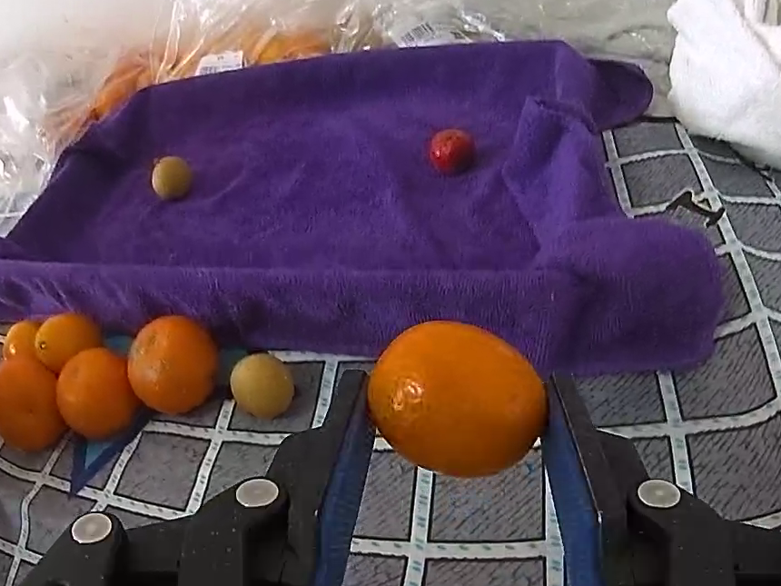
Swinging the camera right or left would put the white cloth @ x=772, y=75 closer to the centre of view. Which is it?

right

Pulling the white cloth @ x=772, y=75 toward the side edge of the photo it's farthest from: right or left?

left

